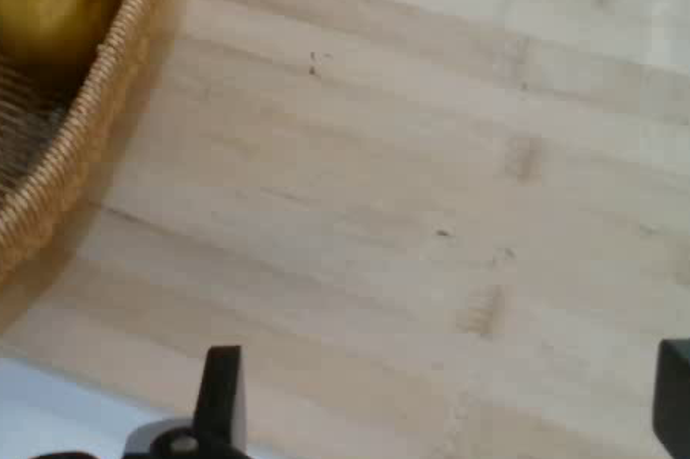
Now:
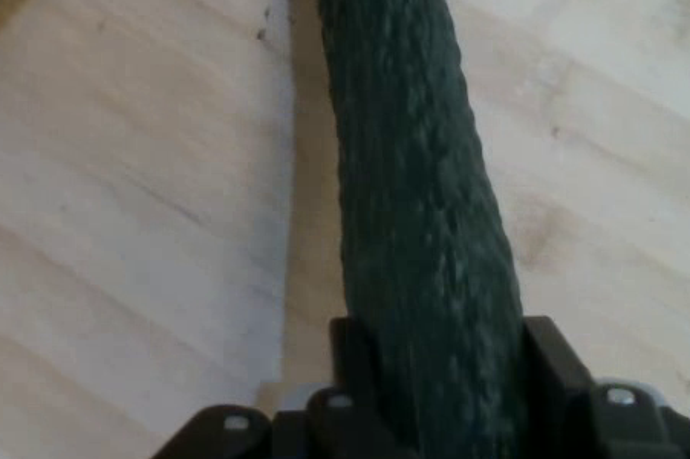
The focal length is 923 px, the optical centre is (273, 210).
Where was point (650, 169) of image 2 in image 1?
[595, 96]
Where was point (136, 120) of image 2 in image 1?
[245, 146]
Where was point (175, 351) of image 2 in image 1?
[306, 284]
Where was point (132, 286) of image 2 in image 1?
[269, 251]
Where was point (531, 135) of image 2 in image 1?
[509, 93]
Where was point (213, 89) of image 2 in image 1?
[289, 114]
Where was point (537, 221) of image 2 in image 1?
[524, 149]
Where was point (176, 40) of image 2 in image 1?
[258, 88]
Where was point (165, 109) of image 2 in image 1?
[262, 134]
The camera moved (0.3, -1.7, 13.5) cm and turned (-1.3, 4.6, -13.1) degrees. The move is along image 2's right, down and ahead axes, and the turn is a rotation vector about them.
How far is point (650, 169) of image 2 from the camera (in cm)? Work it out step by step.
Same point in image 1: (595, 96)
Lens distortion: small
Without the rotation = (595, 96) rotated by (1.3, -4.6, 13.1) degrees = (534, 144)
Shift in x = 534 − 650 = -116 px
Pixels from centre = 534 − 273 = 261 px
Depth = (focal length × move right − pixels from centre × move ahead) ÷ shift = (923 × 0.3 − 261 × 13.5) ÷ (-116) = (276.9 − 3523.5) ÷ (-116) = -3246.6 ÷ (-116) = 28.0 cm
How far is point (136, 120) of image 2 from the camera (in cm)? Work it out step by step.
Same point in image 1: (245, 146)
Lens distortion: small
Without the rotation = (245, 146) rotated by (1.3, -4.6, 13.1) degrees = (189, 112)
Shift in x = 189 − 136 = 53 px
Pixels from centre = 189 − 273 = -84 px
Depth = (focal length × move right − pixels from centre × move ahead) ÷ shift = (923 × 0.3 − (-84) × 13.5) ÷ 53 = (276.9 − (-1134)) ÷ 53 = 1410.9 ÷ 53 = 26.6 cm
